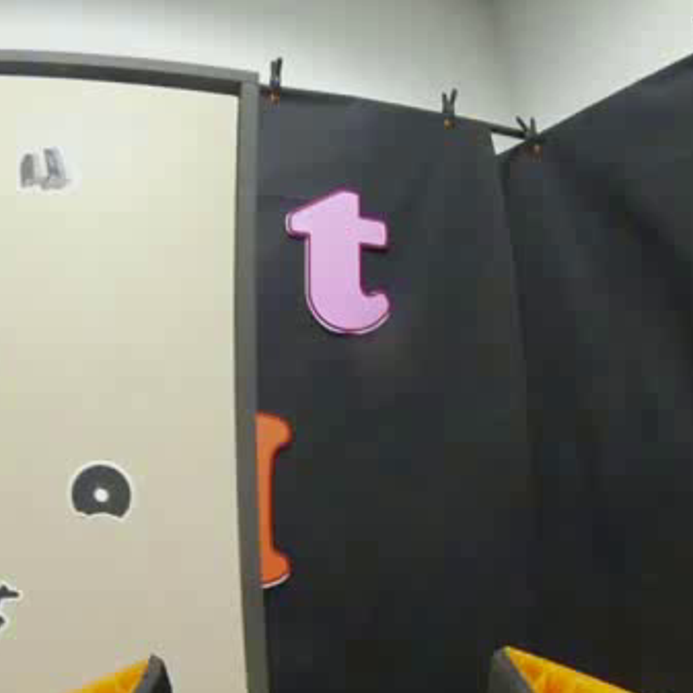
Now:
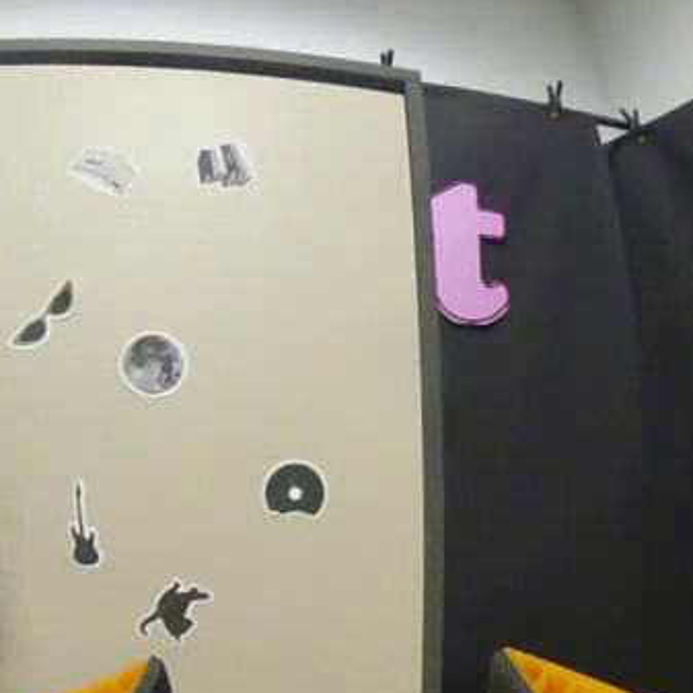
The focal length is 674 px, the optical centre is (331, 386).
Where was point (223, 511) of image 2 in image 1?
[29, 510]
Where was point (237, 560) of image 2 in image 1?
[44, 559]
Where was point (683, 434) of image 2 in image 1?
[570, 443]
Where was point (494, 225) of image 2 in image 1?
[375, 233]
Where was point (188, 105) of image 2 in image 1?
[17, 111]
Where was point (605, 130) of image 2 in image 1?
[500, 139]
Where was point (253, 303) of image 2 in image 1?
[63, 303]
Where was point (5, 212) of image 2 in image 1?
out of view
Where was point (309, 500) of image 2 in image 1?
[116, 502]
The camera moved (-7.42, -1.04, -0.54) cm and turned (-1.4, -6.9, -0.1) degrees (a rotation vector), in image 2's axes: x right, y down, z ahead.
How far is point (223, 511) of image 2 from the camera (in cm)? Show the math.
Match in image 1: (29, 510)
Lens distortion: too large to triangulate
Depth ≈ 41.8 cm
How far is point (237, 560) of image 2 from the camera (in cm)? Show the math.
Match in image 1: (44, 559)
Lens distortion: too large to triangulate
Depth ≈ 41.7 cm
